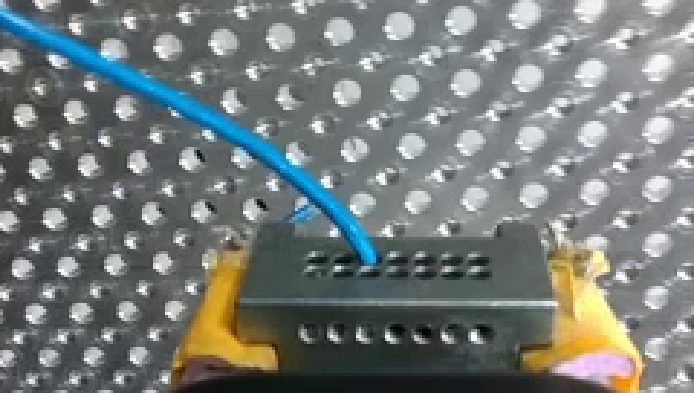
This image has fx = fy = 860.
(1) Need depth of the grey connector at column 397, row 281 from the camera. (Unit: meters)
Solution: approximately 0.123m
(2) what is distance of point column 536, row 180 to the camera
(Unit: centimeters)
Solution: approximately 29.3cm
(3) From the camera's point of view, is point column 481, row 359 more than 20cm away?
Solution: no
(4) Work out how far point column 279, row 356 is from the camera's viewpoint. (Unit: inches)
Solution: approximately 4.9in
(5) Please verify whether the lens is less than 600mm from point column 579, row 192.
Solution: yes
